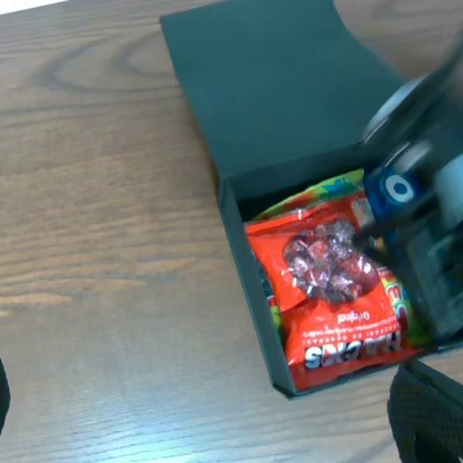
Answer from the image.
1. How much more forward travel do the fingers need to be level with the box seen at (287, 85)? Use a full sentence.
Ignoring sideways offset, the box is ahead of the fingertips along the approach axis by 37.0 cm.
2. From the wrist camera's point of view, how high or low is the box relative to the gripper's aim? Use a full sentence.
To bring the jaws onto the box vertically in the wrist view, the gripper should travel 2.0 cm up.
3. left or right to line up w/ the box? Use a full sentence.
From the hand's current position, the box is to the right.
